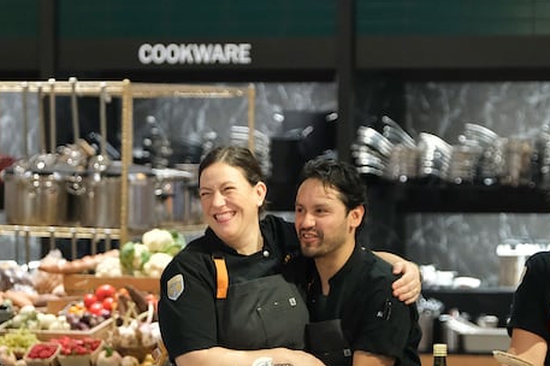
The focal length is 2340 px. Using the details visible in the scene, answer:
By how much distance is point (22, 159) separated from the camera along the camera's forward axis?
11.7 m

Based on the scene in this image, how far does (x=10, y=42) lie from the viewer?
14567mm

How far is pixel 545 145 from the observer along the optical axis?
13.6m

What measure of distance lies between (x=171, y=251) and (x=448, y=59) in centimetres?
342

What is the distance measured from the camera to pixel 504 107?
1478 centimetres

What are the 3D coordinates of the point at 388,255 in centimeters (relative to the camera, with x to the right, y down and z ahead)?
(35, 22, 717)

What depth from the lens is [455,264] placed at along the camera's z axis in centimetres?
1489

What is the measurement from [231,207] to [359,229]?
20.2 inches

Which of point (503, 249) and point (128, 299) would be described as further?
point (503, 249)

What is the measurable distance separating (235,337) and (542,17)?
765 centimetres

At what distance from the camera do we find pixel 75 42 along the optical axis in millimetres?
14486

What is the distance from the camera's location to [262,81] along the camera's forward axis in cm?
1452

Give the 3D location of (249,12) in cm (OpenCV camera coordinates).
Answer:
(-15, -104, 1429)

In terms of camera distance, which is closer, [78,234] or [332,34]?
[78,234]

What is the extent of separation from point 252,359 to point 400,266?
67 cm

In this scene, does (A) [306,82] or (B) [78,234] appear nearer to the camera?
(B) [78,234]

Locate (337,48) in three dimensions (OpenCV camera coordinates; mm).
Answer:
(376, -805, 14091)

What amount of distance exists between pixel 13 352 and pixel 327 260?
3110 mm

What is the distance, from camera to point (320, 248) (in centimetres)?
665

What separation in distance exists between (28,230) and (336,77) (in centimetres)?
313

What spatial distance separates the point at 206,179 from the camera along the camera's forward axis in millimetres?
6648
